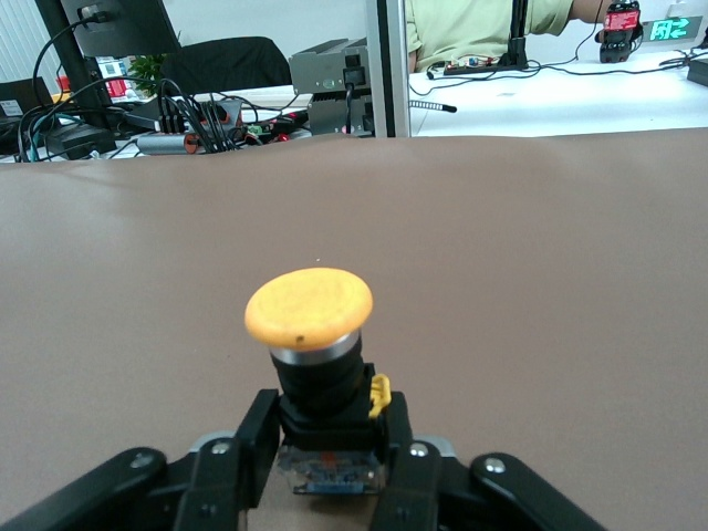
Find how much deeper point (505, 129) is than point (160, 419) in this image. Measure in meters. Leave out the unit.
0.38
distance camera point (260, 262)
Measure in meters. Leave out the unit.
0.32
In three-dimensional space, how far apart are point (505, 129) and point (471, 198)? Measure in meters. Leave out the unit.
0.26
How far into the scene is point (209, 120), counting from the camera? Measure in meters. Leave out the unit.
0.67
